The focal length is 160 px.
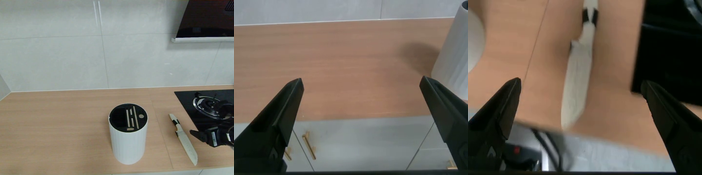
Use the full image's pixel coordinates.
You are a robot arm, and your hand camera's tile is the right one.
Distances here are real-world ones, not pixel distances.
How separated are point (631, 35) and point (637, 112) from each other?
5.79 inches

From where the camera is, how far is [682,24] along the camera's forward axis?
1.057ft

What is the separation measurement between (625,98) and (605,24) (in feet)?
0.49

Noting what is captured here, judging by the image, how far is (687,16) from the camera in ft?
1.06

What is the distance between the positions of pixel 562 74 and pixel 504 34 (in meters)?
0.14

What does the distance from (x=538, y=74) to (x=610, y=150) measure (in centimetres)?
87.2

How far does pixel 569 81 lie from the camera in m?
0.27

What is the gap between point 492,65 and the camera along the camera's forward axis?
0.28 meters

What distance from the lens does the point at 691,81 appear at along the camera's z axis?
1.008 ft

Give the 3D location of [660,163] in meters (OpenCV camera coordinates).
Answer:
(0.458, 0.464, 1.010)

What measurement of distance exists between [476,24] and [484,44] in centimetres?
3.6

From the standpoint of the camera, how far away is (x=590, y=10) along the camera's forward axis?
31.7cm

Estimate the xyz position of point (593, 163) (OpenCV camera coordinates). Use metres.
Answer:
(0.055, 0.482, 1.010)

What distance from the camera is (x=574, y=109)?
0.898 feet

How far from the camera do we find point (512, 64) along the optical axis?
0.943 ft

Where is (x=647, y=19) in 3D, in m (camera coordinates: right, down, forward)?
(0.122, -0.134, 0.321)

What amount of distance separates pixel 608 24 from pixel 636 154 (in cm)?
92.3

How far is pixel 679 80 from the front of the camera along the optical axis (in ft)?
1.00
